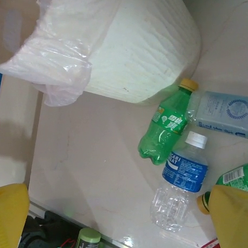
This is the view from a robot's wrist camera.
**Measure the gap from the fingertips to the green bottle at (165, 121). [m]**
0.279 m

**Is the tool tip left of the blue-label bottle at (182, 176)? Yes or no?**
yes

**How far is the blue-label bottle at (182, 176) from where the picture was taken? [m]**
0.321 m

